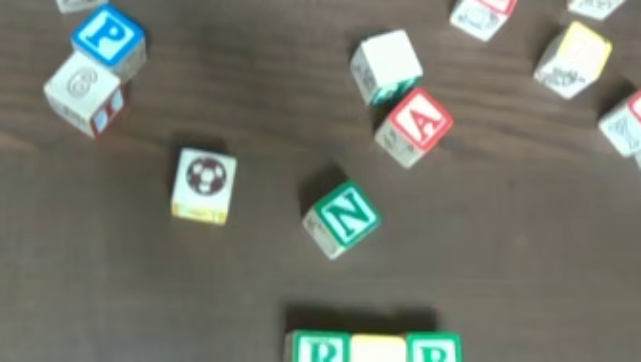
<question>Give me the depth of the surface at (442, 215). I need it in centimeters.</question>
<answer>38.3 cm</answer>
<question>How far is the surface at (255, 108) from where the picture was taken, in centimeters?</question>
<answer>37.8 cm</answer>
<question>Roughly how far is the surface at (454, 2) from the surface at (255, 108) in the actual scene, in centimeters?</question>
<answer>15.9 cm</answer>
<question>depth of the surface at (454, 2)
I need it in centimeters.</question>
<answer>43.2 cm</answer>
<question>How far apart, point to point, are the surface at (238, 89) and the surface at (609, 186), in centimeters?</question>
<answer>24.8 cm</answer>
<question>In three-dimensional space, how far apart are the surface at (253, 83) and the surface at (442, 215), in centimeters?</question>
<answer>14.1 cm</answer>
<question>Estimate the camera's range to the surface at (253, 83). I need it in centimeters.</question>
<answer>38.3 cm</answer>
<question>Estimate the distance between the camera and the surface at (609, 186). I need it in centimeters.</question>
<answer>41.4 cm</answer>
